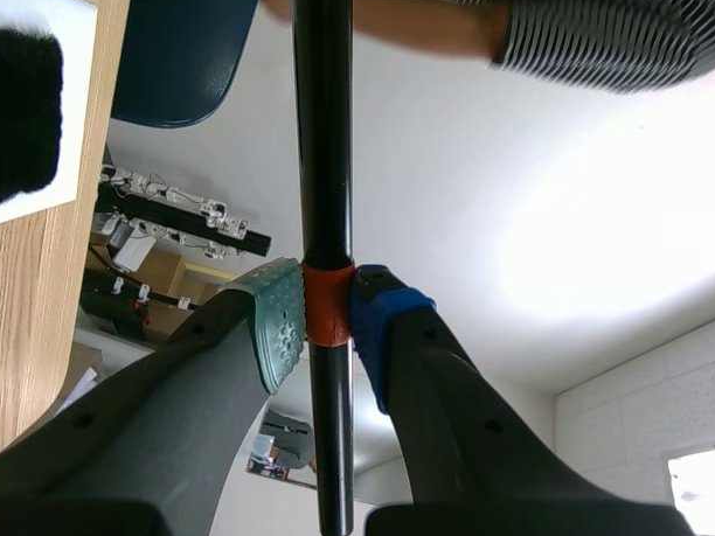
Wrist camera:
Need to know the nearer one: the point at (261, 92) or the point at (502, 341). The point at (261, 92).
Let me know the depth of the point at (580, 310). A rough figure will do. Around 198 cm.
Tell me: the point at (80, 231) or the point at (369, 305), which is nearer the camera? The point at (369, 305).
